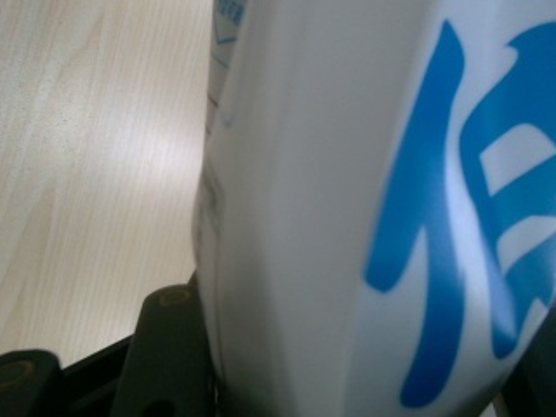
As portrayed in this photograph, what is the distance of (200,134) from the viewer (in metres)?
0.35

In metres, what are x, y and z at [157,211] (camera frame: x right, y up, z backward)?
(-0.093, -0.002, -0.298)

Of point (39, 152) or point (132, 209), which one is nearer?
point (39, 152)

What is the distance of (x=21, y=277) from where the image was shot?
0.17 m

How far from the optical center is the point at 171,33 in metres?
0.26

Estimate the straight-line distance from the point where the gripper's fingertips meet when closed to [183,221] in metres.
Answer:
0.27

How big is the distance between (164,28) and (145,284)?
0.614 feet

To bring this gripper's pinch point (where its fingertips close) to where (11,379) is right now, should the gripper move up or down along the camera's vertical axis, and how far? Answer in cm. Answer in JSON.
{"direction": "down", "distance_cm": 2.0}

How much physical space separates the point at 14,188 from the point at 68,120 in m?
0.04

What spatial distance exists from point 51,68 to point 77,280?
112 millimetres

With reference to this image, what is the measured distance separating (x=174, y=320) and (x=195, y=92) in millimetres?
277

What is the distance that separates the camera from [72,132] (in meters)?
0.18

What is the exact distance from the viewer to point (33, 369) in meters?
0.06

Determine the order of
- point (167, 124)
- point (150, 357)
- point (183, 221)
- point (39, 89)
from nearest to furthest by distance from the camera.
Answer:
point (150, 357)
point (39, 89)
point (167, 124)
point (183, 221)

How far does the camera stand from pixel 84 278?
221 millimetres

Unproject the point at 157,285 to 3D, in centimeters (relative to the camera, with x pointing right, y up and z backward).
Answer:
(-10.2, -6.6, -32.8)

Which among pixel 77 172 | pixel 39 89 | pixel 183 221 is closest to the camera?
pixel 39 89

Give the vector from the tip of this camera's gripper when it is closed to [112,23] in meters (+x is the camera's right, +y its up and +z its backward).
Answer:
(-0.099, 0.100, -0.083)

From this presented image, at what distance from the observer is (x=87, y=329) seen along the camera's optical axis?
23.5 centimetres

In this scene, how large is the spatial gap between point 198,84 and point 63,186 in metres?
0.17

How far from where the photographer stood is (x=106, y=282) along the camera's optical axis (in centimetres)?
24.6

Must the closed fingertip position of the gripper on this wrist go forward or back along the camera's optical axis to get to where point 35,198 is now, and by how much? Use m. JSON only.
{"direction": "forward", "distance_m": 0.058}

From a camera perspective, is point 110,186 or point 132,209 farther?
point 132,209

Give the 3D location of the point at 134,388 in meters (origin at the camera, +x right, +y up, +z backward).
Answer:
(-0.021, -0.027, -0.058)

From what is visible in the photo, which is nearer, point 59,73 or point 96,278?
point 59,73

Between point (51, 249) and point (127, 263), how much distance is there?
0.08 metres

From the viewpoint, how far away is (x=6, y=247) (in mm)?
160
